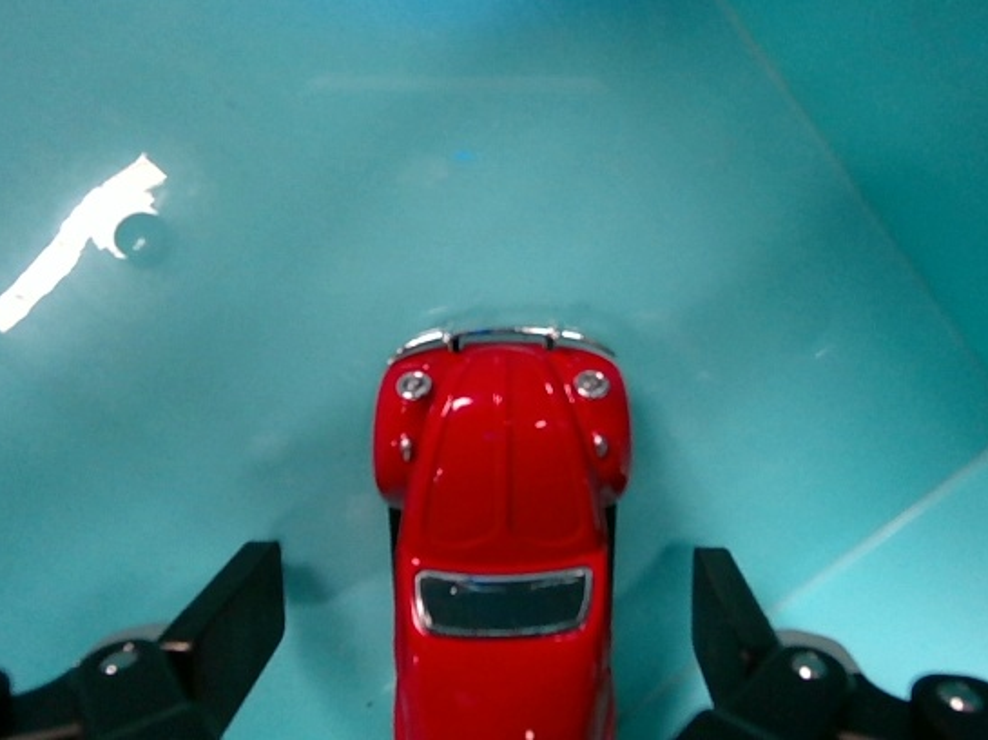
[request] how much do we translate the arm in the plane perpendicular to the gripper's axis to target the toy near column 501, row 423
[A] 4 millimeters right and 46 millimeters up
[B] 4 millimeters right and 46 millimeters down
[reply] [A]
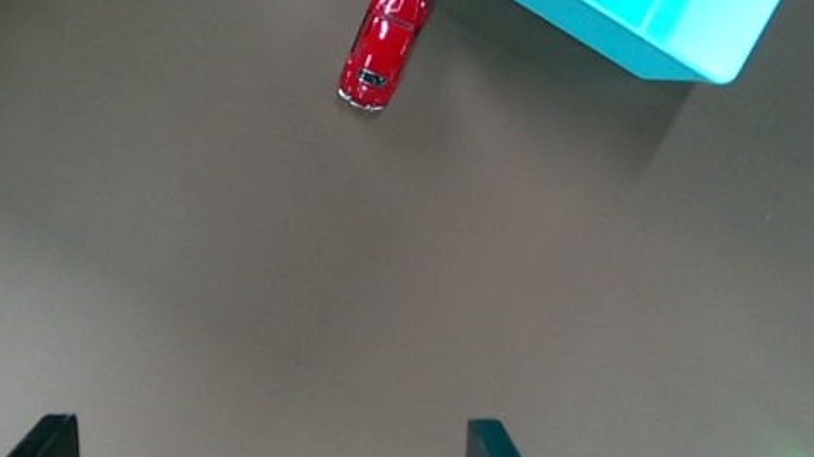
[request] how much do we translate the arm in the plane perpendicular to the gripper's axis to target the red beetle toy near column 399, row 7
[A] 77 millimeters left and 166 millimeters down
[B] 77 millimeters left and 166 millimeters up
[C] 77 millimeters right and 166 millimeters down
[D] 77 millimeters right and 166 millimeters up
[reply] [D]
